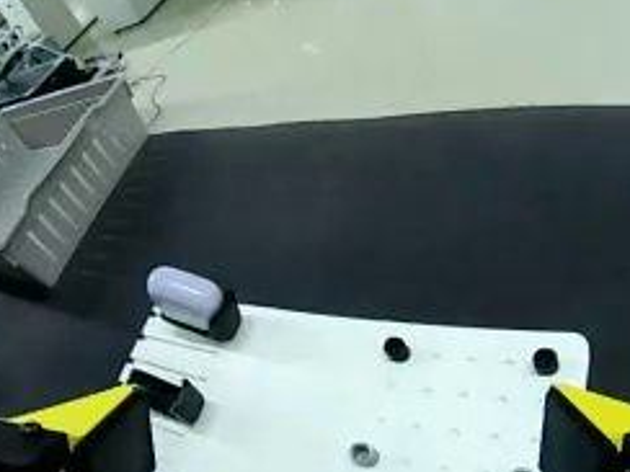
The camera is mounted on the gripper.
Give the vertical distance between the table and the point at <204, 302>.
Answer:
0.038 meters
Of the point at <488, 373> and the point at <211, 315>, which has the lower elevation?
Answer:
The point at <488, 373>
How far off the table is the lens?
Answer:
0.259 meters
